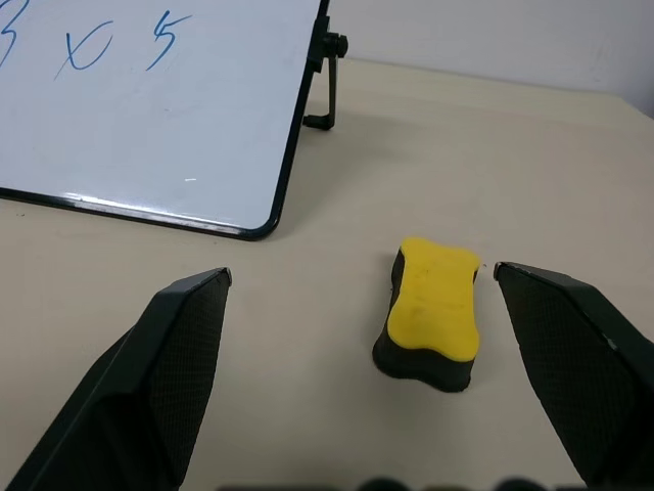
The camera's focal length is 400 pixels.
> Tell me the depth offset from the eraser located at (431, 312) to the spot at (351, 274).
About 5.0 centimetres
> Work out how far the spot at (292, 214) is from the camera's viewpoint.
About 26.4 centimetres
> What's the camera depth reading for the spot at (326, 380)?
About 17.5 centimetres
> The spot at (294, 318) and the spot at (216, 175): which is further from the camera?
The spot at (216, 175)
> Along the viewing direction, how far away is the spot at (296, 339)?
About 19.0 centimetres
